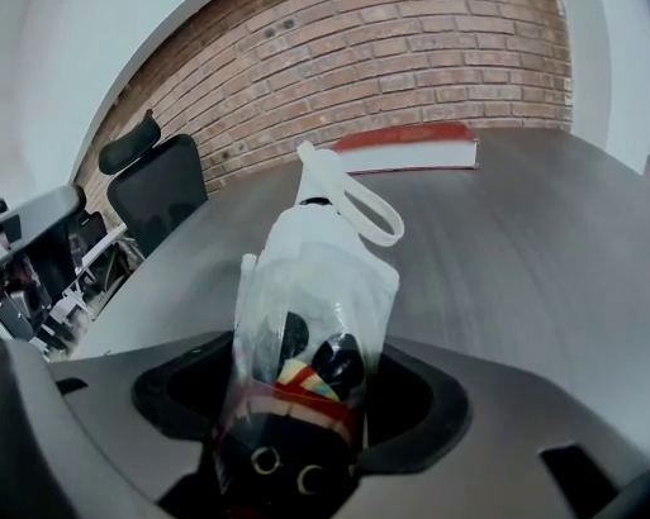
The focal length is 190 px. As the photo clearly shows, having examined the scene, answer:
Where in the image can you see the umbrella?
(311,296)

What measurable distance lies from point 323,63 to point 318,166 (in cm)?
67.9

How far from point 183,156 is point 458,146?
86.0 cm

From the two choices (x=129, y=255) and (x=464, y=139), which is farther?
(x=129, y=255)

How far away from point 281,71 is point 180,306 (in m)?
0.760

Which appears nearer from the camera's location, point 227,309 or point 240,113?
point 227,309

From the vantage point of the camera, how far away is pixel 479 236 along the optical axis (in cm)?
17.6

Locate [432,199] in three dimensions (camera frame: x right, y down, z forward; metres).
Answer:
(0.148, -0.079, 0.239)

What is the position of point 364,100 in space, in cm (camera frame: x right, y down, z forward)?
(14.8, -52.9, 52.0)

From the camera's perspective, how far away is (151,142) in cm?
47.4

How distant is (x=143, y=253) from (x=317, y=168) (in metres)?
1.076

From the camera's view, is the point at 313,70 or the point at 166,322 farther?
the point at 313,70

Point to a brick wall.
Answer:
(403, 32)

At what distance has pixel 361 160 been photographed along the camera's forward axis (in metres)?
0.337

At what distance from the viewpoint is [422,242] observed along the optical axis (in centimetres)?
19.3

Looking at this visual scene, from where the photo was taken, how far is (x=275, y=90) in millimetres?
518

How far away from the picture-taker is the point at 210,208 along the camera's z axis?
1.566ft

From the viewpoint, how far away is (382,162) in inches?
12.81

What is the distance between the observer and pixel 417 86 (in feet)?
1.498
